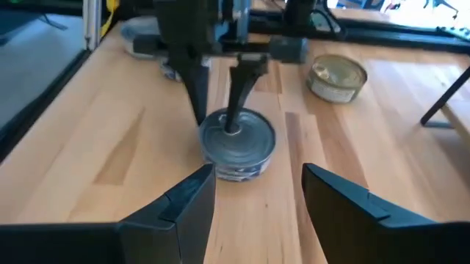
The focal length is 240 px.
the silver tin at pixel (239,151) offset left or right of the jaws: 0.5 inches to the left
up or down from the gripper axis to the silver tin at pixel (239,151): down
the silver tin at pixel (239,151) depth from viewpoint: 10.1 inches
